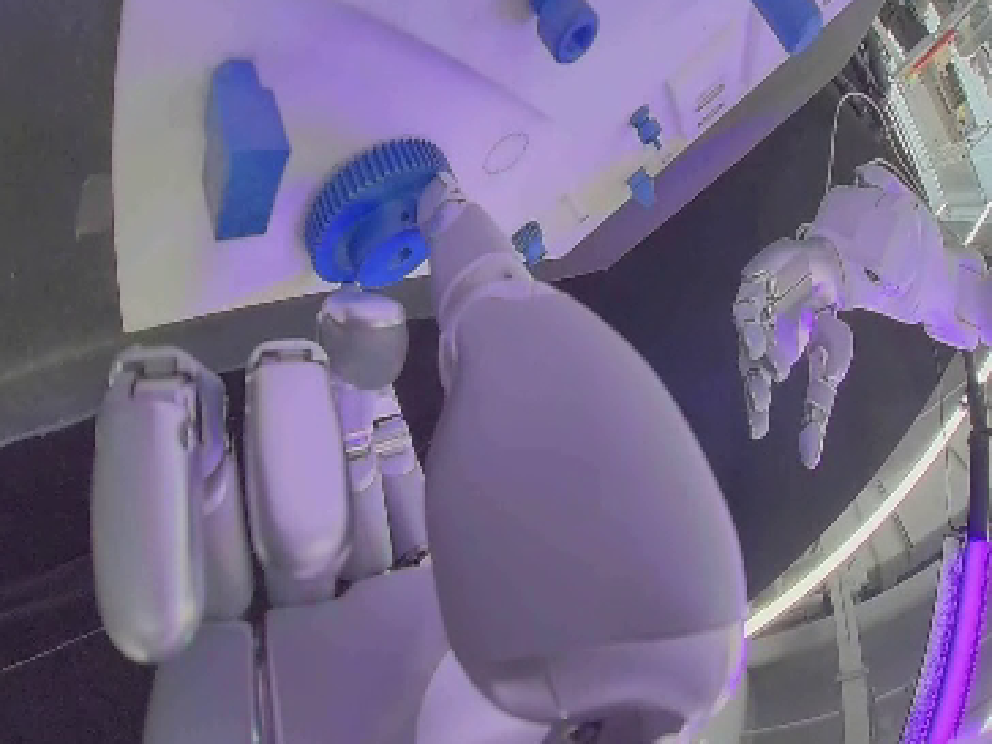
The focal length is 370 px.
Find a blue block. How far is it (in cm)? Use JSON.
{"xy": [249, 148], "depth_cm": 5.5}
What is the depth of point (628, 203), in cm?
39.4
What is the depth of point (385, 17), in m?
0.07
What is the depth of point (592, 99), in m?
0.15
